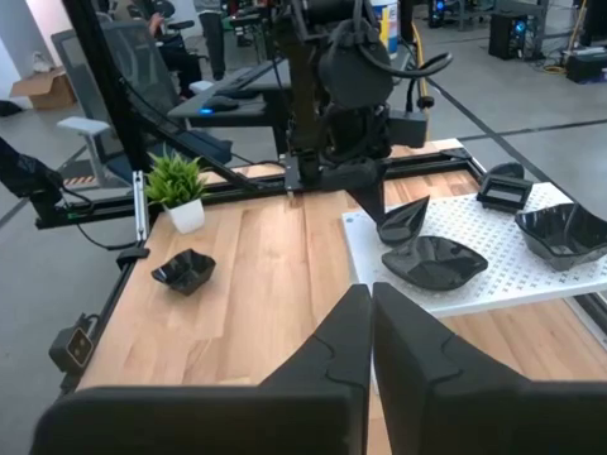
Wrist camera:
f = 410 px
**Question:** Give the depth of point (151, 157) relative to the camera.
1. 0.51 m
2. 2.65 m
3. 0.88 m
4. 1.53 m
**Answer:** 3

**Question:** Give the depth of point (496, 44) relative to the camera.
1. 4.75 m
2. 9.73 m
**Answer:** 1

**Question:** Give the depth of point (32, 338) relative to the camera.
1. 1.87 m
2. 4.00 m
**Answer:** 1

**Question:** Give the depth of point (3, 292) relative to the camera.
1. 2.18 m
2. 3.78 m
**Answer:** 1

